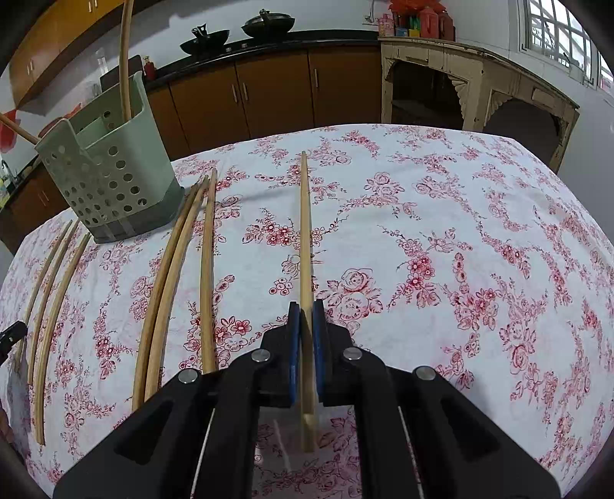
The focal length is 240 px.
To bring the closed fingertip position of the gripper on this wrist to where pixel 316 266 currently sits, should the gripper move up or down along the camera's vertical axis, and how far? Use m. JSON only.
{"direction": "up", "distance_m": 0.025}

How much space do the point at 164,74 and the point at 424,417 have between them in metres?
2.049

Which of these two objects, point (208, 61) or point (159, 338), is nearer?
point (159, 338)

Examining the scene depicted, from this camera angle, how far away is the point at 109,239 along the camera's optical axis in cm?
19.1

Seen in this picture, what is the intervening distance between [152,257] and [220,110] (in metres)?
1.237

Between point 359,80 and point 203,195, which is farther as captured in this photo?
point 359,80

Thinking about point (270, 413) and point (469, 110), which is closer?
point (270, 413)

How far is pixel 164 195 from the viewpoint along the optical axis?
18.9 cm

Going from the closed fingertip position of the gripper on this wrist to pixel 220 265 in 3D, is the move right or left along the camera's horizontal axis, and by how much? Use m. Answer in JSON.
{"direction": "left", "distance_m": 0.062}

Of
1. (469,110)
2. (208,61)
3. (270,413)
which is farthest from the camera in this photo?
(208,61)

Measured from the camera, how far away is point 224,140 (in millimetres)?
1223

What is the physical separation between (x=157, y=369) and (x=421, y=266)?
0.181m

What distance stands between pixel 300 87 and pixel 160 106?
2.591 feet

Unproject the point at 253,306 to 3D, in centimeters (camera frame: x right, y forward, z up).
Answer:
(-3.2, 13.7, -3.4)

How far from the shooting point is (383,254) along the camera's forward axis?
15.4 cm

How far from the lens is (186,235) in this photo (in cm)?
17.9

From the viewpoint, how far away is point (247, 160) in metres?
0.260

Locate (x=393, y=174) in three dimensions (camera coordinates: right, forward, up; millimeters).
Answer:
(87, 217, 74)

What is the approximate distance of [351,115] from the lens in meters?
1.225

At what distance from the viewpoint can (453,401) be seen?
0.167ft

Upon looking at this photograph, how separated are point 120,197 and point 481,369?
0.300 metres

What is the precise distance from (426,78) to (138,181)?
155.4 centimetres

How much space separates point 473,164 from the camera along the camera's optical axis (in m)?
0.232

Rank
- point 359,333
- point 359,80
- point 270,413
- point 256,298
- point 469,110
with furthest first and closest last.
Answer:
1. point 359,80
2. point 469,110
3. point 256,298
4. point 359,333
5. point 270,413

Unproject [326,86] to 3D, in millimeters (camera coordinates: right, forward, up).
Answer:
(106, 1068, 890)

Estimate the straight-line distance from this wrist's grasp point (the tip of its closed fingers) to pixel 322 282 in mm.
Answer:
23

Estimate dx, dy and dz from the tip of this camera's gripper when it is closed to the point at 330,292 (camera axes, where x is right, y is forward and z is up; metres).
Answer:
(0.013, 0.010, 0.011)
